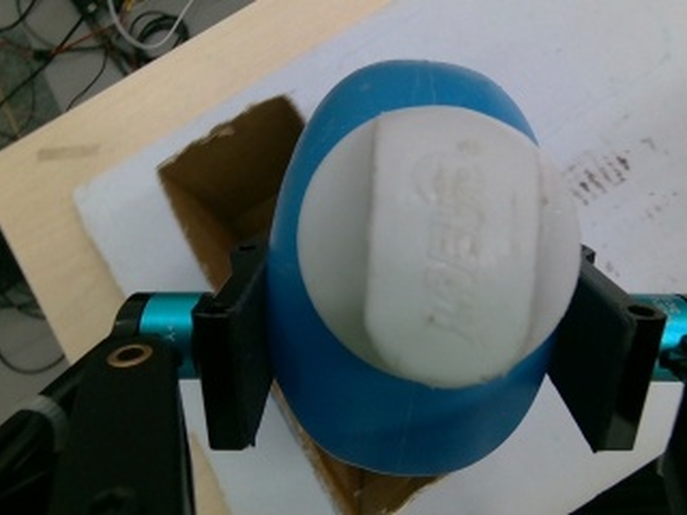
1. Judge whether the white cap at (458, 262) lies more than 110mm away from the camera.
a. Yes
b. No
b. No
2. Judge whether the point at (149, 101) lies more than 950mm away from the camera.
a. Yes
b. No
b. No
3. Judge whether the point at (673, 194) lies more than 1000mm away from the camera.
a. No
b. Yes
a. No
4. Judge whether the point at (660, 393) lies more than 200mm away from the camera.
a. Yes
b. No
a. Yes
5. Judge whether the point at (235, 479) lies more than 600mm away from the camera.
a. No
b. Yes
a. No
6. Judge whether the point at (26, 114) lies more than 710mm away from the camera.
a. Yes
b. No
a. Yes
